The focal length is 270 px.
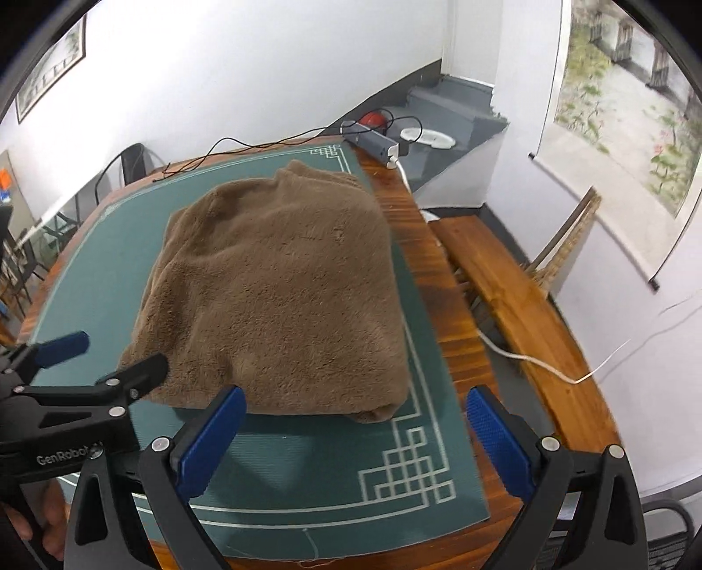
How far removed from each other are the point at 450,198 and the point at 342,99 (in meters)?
1.184

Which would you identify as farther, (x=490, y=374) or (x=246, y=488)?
(x=490, y=374)

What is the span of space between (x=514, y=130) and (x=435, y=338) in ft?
4.937

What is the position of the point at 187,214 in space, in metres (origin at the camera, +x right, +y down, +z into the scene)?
(-0.181, -0.099, 0.240)

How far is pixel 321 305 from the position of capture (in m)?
0.206

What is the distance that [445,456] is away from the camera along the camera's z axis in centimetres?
20.4

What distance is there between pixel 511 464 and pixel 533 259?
145.3cm

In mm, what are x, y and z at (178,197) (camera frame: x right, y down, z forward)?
(-432, -265, 519)

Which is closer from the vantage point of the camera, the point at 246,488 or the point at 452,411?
the point at 246,488

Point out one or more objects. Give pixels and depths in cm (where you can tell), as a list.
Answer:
- white cable (539,362)
- wooden table (461,347): 28.0 cm
- brown fleece garment (281,298): 20.4 cm
- grey power strip (373,143): 55.3 cm
- green mat (316,465): 20.2 cm
- wooden bench (518,298): 74.9 cm

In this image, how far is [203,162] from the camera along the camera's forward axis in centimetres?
66.2

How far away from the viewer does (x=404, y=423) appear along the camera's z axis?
8.88 inches

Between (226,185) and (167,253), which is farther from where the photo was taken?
(226,185)

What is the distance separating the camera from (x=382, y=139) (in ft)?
1.824

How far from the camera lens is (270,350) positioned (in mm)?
187

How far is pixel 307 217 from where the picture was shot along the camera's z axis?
0.793 ft

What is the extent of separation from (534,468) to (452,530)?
0.589 ft

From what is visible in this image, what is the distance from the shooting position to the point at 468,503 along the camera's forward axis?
0.570 ft
